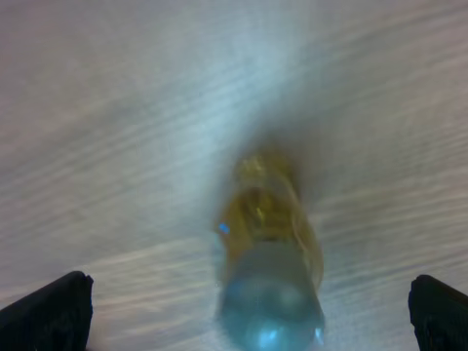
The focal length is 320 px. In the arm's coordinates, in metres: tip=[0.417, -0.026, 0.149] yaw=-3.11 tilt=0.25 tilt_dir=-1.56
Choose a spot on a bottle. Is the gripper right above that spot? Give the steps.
Bottle: at (271, 317)
Going straight down, the gripper lands at: (257, 290)
Offset right in the image: about 0.003 m
Offset up in the image: about 0.000 m
Image right, in the arm's axes = (cos(yaw), sin(yaw)) = (cos(-3.11), sin(-3.11)) = (-1.000, -0.032)
Image up, in the arm's axes = (-sin(yaw), cos(yaw)) = (0.032, -1.000)
Move = offset right * image right + offset up * image up = 0.003 * (-1.000, -0.032) + 0.000 * (0.032, -1.000) = (-0.003, 0.000) m
Goal = tip + move = (0.417, -0.026) + (-0.003, 0.000) = (0.414, -0.026) m
Length of the move = sqrt((-0.003)^2 + 0.000^2) = 0.003 m
Lined up (within 0.02 m)? 0.003 < 0.02, so yes
